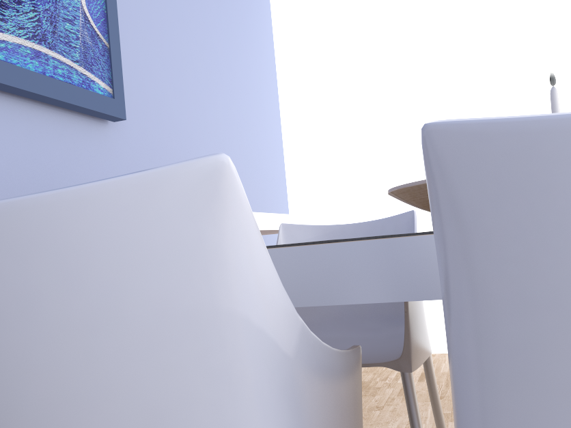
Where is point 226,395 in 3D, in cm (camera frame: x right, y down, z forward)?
(-4, 14, 45)

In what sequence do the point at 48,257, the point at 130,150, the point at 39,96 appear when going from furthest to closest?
the point at 130,150, the point at 39,96, the point at 48,257

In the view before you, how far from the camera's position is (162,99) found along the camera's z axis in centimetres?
246

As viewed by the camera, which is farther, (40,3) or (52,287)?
(40,3)

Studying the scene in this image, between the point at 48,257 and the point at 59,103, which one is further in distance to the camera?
the point at 59,103

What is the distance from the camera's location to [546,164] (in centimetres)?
34

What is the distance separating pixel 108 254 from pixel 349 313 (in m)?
1.52

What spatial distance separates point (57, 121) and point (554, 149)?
5.67 feet

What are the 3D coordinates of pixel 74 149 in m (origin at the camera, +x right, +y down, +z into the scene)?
(-0.66, -0.20, 1.89)

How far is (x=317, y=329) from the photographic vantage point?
6.17ft

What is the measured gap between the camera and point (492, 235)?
373 millimetres

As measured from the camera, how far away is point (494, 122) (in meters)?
0.36

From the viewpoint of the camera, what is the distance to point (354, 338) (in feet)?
5.94

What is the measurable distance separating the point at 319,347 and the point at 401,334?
4.03 feet

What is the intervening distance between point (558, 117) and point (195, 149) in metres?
2.44

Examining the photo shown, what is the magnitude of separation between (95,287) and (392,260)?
12.6 inches

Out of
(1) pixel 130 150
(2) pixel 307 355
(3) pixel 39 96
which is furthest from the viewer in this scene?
(1) pixel 130 150

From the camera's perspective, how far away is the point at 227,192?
44 cm

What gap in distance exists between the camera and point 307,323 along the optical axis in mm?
1900

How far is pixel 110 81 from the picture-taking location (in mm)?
1999

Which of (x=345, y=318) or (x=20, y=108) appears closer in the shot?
(x=20, y=108)

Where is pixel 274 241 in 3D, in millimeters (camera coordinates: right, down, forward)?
(-63, 166, 3582)

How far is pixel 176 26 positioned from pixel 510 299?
2.52 m
